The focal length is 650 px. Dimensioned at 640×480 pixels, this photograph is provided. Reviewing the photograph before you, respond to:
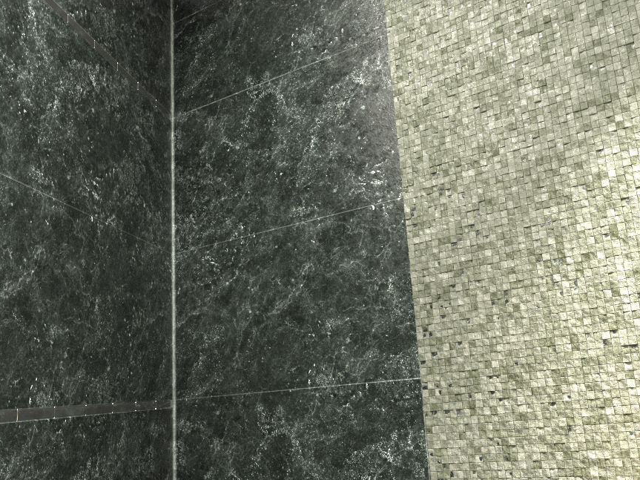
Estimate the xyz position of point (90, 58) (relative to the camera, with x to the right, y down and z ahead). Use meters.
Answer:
(-0.71, -0.56, 2.12)

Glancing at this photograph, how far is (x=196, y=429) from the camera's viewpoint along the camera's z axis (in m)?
2.38

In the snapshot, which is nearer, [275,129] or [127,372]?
[127,372]

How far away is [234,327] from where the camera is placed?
2.34 meters

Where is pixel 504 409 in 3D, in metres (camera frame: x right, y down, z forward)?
(0.49, 0.46, 1.69)

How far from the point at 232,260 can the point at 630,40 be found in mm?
1491

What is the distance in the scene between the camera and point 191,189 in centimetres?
259

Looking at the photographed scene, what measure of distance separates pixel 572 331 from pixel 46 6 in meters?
1.69

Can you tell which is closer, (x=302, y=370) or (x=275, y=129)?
(x=302, y=370)

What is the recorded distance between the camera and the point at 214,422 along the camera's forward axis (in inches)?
91.6

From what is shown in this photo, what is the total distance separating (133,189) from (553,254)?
4.69ft

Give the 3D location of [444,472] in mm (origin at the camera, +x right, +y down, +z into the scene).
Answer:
(345, 647, 1768)

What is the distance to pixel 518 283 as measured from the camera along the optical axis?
1718mm

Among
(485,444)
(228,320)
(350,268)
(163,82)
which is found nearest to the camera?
(485,444)

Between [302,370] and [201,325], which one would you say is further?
[201,325]

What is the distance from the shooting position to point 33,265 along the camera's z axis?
173 cm

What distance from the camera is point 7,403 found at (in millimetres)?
1582

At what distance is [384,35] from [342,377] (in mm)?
1114

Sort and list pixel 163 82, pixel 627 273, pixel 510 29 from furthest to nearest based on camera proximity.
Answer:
pixel 163 82
pixel 510 29
pixel 627 273

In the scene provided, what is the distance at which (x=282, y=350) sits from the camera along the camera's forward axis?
7.19 ft

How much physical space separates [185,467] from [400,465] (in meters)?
0.89

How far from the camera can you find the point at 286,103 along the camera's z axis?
235 cm

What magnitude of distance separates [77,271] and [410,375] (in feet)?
3.26
